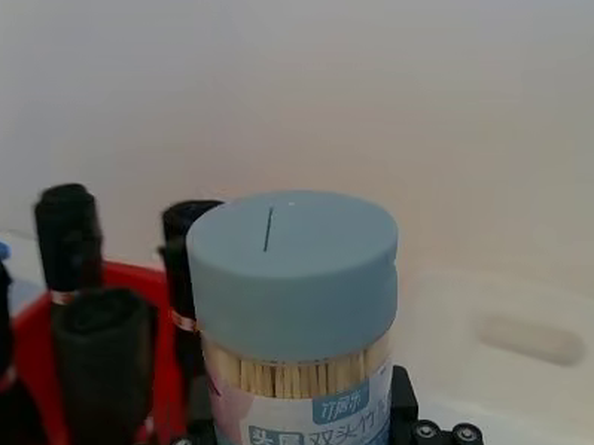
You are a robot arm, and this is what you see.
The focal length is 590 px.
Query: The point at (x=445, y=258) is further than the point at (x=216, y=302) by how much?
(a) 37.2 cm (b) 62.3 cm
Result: (a) 37.2 cm
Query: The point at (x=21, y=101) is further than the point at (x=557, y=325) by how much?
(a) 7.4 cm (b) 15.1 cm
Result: (b) 15.1 cm
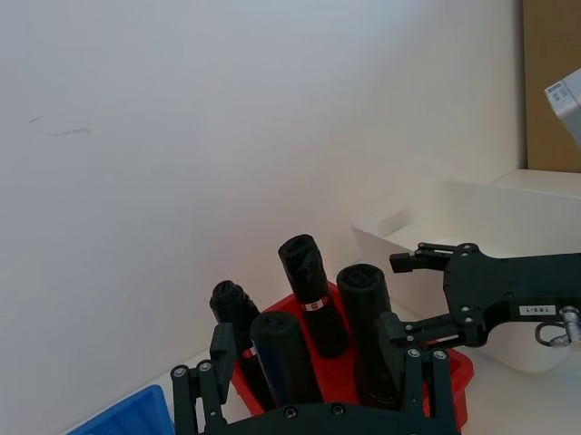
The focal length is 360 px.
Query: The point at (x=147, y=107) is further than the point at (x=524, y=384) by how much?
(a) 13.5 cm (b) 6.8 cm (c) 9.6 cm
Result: (c) 9.6 cm
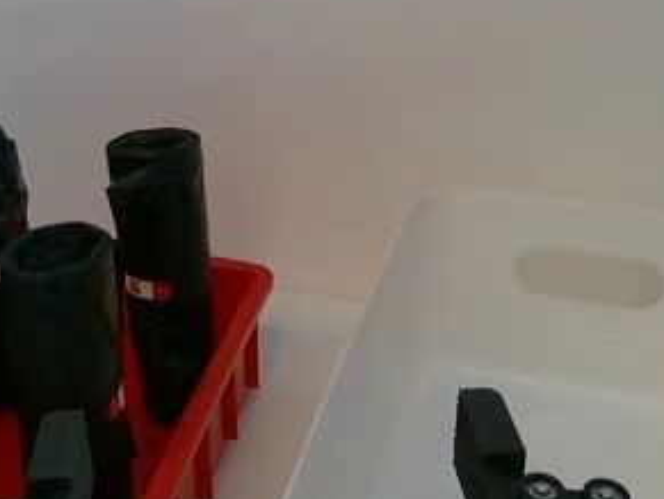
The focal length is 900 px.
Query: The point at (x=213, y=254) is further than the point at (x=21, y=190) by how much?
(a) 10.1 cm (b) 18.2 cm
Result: (b) 18.2 cm
